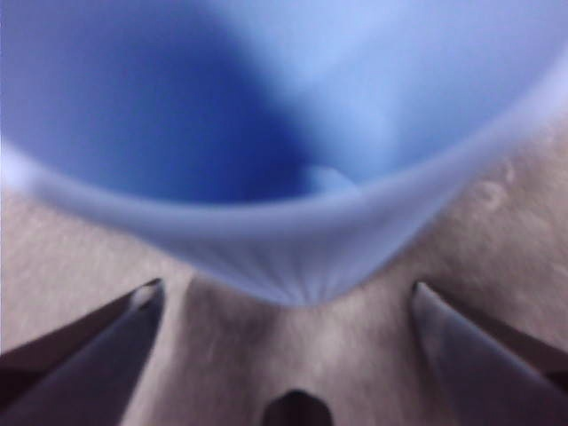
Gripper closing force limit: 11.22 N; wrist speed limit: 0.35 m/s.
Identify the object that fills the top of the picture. It is a smooth, rounded container, like a cup or bowl, with its open side facing the camera.
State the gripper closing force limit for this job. The gripper closing force limit is 11.22 N.
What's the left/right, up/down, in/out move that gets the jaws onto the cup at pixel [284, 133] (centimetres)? 0.2 cm to the left, 4.9 cm up, 1.7 cm forward
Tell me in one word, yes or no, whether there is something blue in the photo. Yes
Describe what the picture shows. A blurry close-up shows a blue cup or bowl above a mottled grey-brown surface, with dark gripper fingers at the lower left and right edges.
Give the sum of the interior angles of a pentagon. The interior angles of a pentagon add up to 540 degrees.
